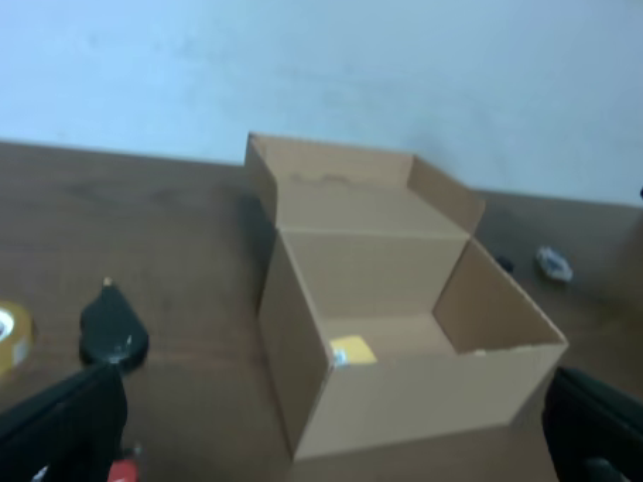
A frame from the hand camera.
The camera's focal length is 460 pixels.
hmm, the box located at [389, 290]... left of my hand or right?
right
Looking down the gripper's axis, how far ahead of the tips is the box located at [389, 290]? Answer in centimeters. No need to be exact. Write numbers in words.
twenty-nine centimetres
